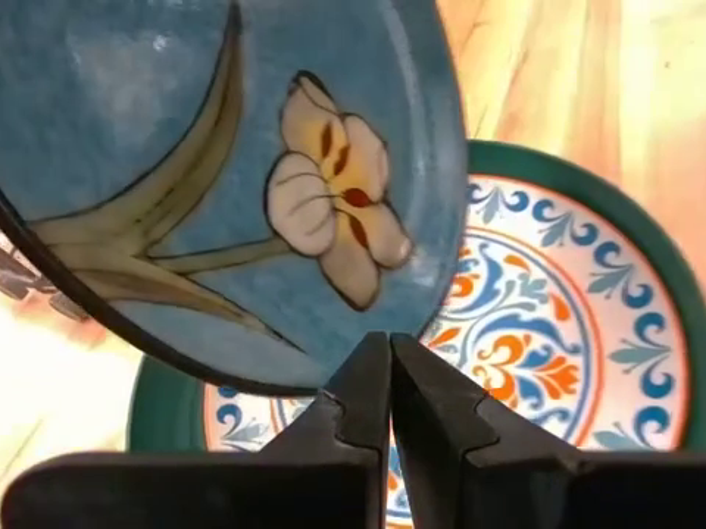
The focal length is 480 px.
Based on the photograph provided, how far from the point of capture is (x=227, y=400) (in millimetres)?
243

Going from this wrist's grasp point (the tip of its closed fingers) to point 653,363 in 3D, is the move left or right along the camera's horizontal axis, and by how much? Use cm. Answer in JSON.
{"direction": "right", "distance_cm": 11.1}

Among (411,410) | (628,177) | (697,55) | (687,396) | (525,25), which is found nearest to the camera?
(411,410)

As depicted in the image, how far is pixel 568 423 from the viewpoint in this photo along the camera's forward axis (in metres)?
0.187

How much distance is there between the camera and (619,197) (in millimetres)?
227

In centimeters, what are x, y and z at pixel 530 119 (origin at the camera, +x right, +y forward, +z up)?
(11.7, 31.6, 9.6)

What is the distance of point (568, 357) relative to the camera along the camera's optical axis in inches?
8.08

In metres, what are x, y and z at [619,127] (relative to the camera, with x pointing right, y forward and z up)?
(0.159, 0.285, 0.082)

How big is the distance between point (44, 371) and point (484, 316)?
296mm

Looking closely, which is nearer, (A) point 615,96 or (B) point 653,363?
(B) point 653,363

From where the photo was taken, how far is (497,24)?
405 mm

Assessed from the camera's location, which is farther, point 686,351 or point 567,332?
point 567,332

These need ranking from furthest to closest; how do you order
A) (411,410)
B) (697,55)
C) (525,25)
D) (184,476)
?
(525,25), (697,55), (411,410), (184,476)

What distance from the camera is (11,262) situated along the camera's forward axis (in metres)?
0.329

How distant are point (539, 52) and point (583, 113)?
86 millimetres

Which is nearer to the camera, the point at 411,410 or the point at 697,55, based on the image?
the point at 411,410

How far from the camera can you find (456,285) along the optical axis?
24.7 cm

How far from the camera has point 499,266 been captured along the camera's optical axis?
0.244 meters

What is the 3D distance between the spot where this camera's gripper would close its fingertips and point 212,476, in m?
0.078

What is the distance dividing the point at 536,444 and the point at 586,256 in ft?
0.627

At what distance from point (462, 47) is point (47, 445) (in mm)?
418

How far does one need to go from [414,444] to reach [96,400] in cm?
27.3

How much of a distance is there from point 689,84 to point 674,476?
33.3cm

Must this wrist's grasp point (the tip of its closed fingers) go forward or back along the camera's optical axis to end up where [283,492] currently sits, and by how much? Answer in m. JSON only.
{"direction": "back", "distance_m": 0.075}

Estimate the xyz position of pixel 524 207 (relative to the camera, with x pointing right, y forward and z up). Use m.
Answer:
(0.090, 0.251, 0.030)

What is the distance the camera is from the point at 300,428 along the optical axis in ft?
0.204

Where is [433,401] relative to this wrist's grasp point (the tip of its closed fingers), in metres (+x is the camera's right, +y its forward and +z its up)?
(0.004, -0.038, -0.001)
